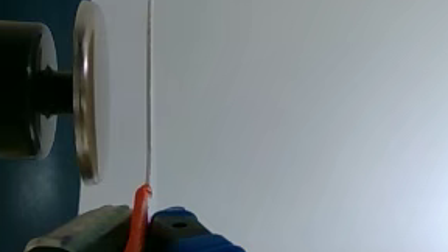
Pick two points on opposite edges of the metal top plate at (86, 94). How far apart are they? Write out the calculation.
True size: about 4.5 cm
Edge pixels: (90, 0), (90, 182)
Apparent size = 182 - 0 = 182 px
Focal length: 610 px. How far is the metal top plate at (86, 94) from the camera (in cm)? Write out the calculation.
Distance from the camera = focal length * true size / apparent size = 610 * 4.5 / 182 = 15.1 cm
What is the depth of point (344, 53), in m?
1.210
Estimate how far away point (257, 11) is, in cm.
112.3
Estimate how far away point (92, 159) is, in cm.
15.2
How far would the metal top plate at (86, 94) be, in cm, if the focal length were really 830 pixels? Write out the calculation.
Distance from the camera = focal length * true size / apparent size = 830 * 4.5 / 182 = 20.5 cm
